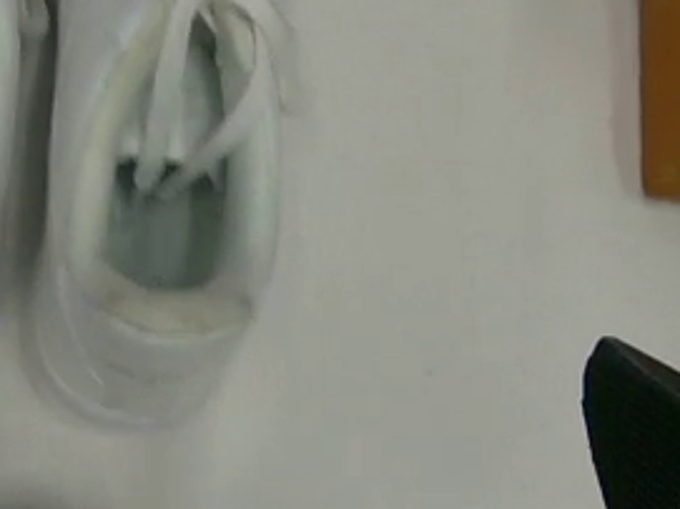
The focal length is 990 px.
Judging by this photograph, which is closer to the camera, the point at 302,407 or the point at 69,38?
the point at 69,38

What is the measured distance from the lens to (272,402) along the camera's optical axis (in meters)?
0.38

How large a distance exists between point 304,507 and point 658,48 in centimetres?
28.4

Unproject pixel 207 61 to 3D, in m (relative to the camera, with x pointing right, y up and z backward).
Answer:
(-0.041, 0.059, -0.298)

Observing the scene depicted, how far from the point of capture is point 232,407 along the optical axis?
0.38 meters

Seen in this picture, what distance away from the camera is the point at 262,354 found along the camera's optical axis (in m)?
0.39

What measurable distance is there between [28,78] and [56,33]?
1.7 cm

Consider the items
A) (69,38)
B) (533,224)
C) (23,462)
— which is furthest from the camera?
(533,224)

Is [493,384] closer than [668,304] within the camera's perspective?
Yes

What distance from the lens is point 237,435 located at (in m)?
0.37

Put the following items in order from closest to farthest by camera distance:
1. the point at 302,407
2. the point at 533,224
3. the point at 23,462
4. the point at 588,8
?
1. the point at 23,462
2. the point at 302,407
3. the point at 533,224
4. the point at 588,8

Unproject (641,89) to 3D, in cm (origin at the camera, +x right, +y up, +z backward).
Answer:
(14.9, 8.2, -49.4)

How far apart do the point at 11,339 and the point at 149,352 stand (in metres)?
0.11

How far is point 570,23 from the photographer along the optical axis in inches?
19.45

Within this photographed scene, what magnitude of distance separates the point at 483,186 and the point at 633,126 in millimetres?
95

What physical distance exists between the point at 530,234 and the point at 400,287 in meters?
0.07

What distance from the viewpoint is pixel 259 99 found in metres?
0.30

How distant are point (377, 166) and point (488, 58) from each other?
86mm

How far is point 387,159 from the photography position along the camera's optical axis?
1.421ft

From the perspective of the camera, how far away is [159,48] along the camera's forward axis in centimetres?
29.2

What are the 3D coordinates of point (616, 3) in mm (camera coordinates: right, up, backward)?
(141, 129, -508)

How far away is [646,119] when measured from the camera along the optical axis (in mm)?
484

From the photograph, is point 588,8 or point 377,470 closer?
point 377,470
